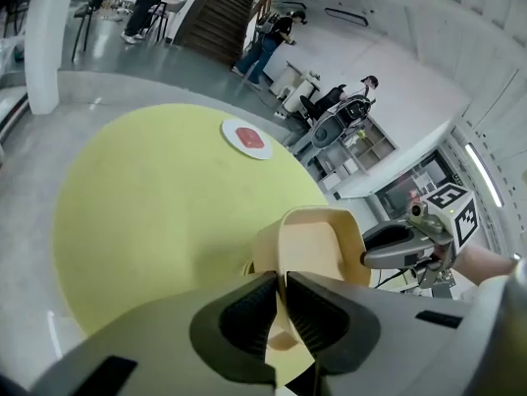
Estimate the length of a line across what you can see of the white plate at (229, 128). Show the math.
True size ≈ 15.3 cm
Edges: (222, 122), (271, 155)
Size in pixels = √((271 − 222)² + (155 − 122)²) = 59 px
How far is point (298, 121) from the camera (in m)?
2.65
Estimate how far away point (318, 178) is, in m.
2.45
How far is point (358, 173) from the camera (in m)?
1.99
